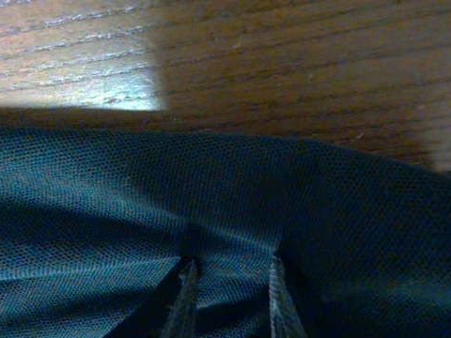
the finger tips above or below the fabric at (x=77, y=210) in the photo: below
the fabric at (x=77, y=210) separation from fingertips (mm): 50
